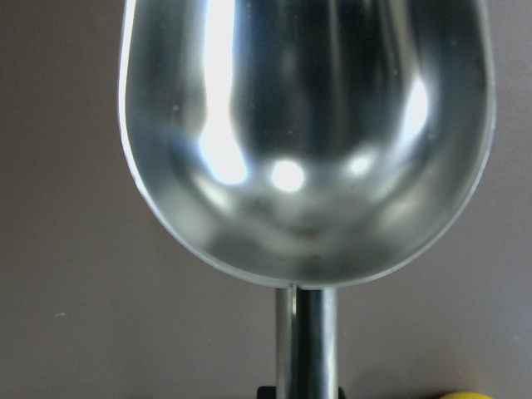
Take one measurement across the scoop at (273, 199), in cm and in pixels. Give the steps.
Physical size ≈ 12.2 cm
Edge pixels: (145, 199), (468, 199)
Apparent size = 468 − 145 = 323 px
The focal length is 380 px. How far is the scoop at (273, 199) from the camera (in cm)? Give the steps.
Distance from the camera = focal length × physical size ÷ apparent size = 380 × 12.2 ÷ 323 = 14.4 cm
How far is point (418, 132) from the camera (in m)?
0.144
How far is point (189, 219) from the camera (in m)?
0.129
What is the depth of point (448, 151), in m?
0.148
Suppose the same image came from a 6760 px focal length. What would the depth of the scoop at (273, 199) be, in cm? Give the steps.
Distance from the camera = focal length × physical size ÷ apparent size = 6760 × 12.2 ÷ 323 = 255.3 cm
